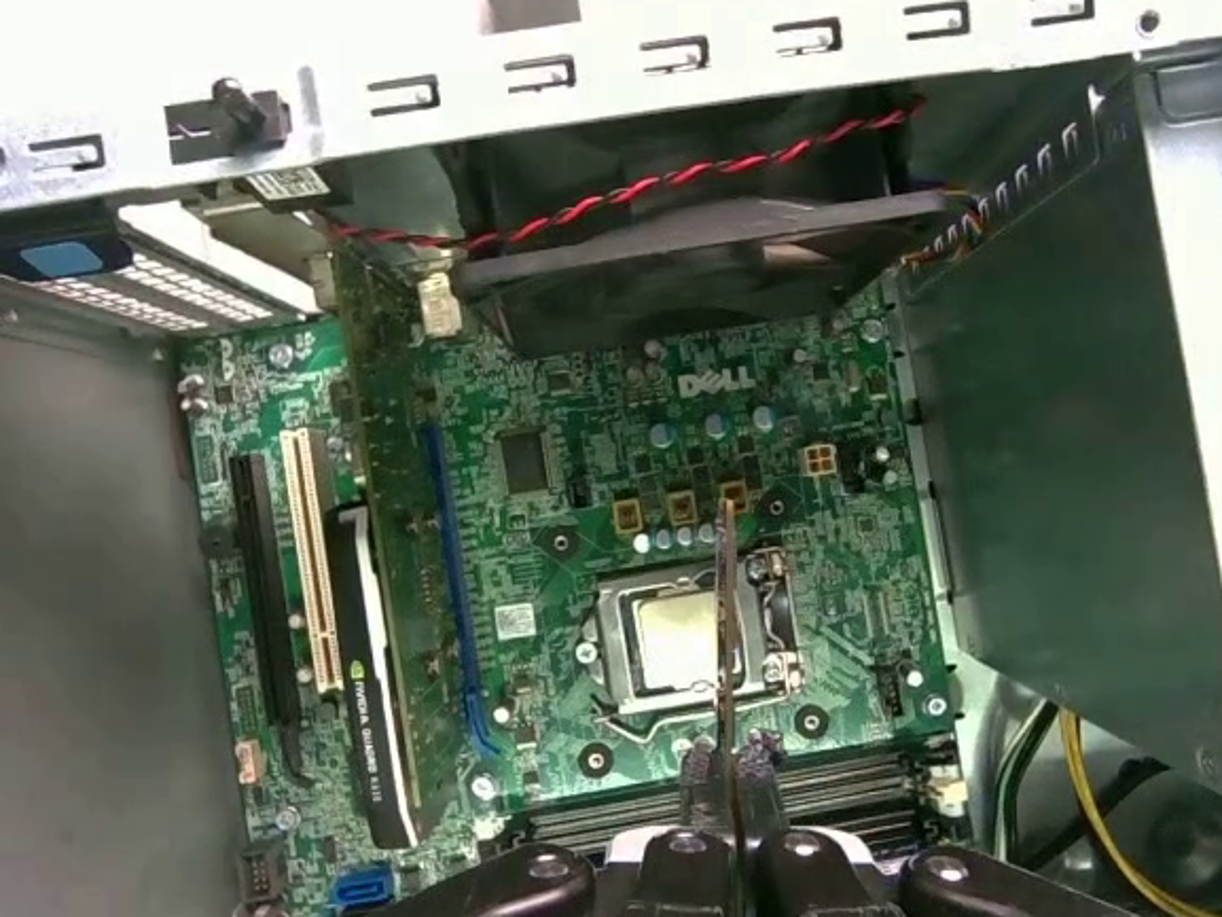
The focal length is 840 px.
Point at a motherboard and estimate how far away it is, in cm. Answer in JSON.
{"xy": [458, 534], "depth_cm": 28.8}
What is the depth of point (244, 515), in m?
0.28
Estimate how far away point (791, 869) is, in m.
0.10
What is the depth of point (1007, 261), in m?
0.22
